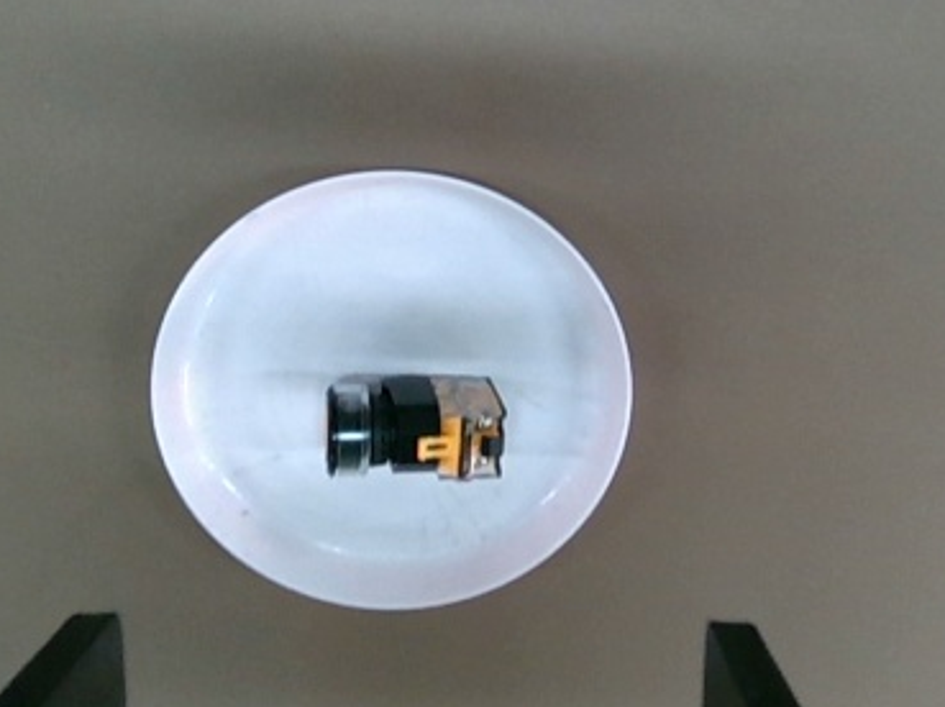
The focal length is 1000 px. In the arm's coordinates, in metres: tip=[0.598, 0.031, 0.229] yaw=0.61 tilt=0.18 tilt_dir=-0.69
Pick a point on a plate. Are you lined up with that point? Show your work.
Plate: pixel (370, 270)
Where the gripper would land: (423, 270)
Gap right in the image ≈ -0.020 m
Gap up in the image ≈ 0.001 m
Image right, in the arm's axes = (cos(yaw), sin(yaw)) = (cos(0.61), sin(0.61)) = (0.820, 0.573)
Image up, in the arm's axes = (-sin(yaw), cos(yaw)) = (-0.573, 0.820)
Move = gap right * image right + gap up * image up = -0.020 * (0.820, 0.573) + 0.001 * (-0.573, 0.820) = (-0.017, -0.011) m
Goal = tip + move = (0.598, 0.031) + (-0.017, -0.011) = (0.581, 0.020) m
Length of the move = sqrt((-0.017)^2 + (-0.011)^2) = 0.02025 m
Lined up (within 0.02 m)? 0.02025 >= 0.02, so no
